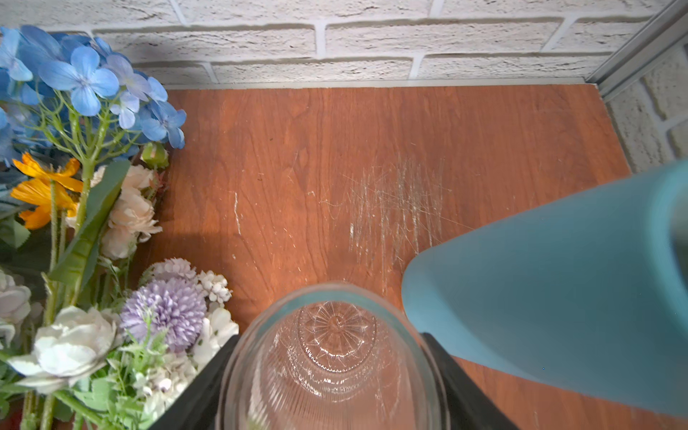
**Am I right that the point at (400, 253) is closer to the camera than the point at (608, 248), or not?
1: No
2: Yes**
1

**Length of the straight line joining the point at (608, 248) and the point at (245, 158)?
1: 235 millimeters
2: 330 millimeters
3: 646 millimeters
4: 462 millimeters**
2

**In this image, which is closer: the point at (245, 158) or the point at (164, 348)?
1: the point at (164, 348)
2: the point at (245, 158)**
1

